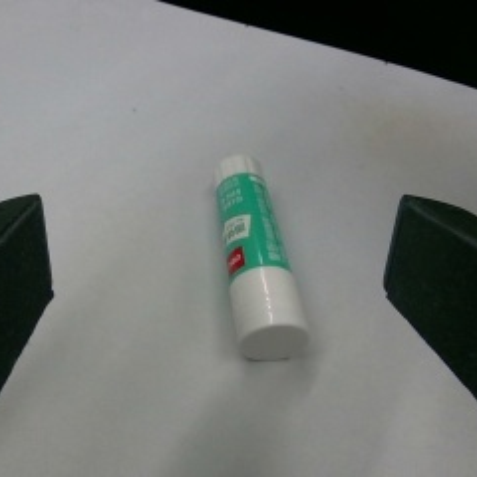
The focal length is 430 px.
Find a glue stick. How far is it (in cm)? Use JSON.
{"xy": [271, 330], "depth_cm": 14.6}
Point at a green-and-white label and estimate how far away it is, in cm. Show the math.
Pixel: (255, 249)
Opposite edges: (222, 228), (275, 219)
Size in the image = √((275 − 222)² + (228 − 219)²) = 54 px
Physical size ≈ 2.2 cm
Depth = focal length × physical size ÷ size in the image = 430 × 2.2 ÷ 54 = 17.5 cm
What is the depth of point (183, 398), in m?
0.151
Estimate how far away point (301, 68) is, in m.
0.328
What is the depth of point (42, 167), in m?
0.238
